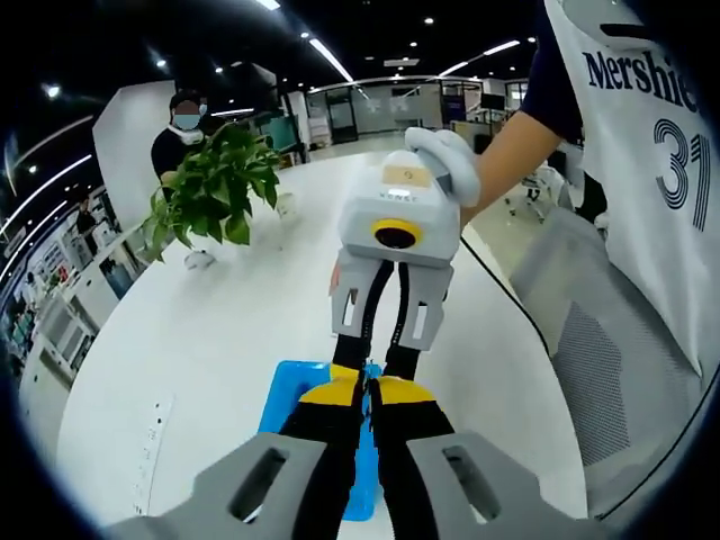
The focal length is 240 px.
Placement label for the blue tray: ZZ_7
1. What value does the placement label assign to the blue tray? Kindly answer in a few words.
ZZ_7
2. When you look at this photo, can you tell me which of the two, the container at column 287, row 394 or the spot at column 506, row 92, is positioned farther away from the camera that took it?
spot at column 506, row 92
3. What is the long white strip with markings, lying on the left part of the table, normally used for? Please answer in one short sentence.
It appears to be a ruler, which is normally used for measuring lengths and drawing straight lines.
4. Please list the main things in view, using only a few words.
Grippers, blue tray, white table, leafy plant, people, chair
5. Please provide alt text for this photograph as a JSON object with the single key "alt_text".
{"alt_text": "A person in a white number 31 jersey holds a white gripper over a blue tray on a white table, with a leafy green plant and an office in the background."}
